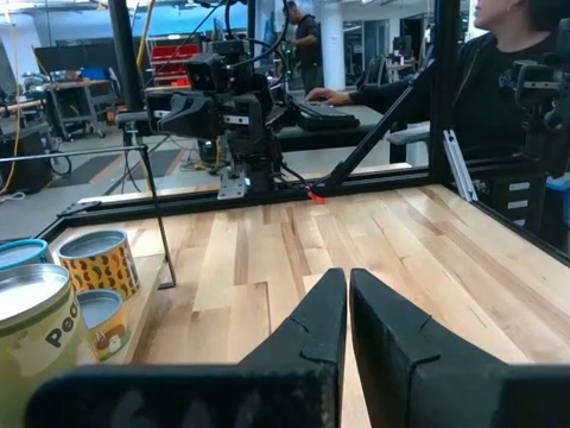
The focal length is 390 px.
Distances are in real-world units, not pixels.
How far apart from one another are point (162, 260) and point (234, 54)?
33.4 centimetres

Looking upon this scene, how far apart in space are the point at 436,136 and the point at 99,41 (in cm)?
545.6

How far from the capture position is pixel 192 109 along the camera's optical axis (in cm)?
53.2

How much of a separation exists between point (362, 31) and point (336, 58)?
19.66 inches

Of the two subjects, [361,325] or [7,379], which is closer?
[361,325]

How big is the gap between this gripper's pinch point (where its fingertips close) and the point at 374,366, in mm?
35

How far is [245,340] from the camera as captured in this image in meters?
0.39

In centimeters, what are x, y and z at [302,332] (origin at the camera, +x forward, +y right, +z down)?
(6.8, 0.3, 2.1)

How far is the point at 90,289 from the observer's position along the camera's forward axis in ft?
1.22

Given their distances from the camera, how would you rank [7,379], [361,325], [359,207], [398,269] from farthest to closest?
[359,207] > [398,269] > [7,379] > [361,325]

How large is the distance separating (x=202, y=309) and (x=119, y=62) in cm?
88.1

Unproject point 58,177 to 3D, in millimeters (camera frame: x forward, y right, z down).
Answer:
(4468, -2520, -403)

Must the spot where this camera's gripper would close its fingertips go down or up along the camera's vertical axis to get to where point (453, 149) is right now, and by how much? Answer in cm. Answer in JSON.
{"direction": "up", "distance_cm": 14.3}

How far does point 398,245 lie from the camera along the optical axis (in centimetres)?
53.6

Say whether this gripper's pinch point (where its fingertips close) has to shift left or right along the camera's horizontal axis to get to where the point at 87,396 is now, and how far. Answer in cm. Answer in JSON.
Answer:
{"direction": "left", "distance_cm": 3.6}

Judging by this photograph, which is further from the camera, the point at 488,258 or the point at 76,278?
the point at 488,258

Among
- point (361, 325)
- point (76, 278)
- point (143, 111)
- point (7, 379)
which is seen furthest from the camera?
point (143, 111)

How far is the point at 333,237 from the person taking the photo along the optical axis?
58.2 centimetres

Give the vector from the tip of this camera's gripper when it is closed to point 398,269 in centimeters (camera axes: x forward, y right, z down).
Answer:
(37.0, 12.6, 5.0)

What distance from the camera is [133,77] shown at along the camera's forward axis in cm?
108.3

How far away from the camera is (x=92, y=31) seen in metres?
4.97

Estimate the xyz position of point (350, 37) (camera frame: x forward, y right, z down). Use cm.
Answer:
(454.5, 79.3, -210.2)

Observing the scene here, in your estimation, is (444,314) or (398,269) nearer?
(444,314)

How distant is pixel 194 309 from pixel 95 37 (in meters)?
5.62

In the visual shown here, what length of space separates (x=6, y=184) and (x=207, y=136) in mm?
4211

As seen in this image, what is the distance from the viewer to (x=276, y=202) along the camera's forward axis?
744mm

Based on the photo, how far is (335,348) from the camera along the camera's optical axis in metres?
0.06
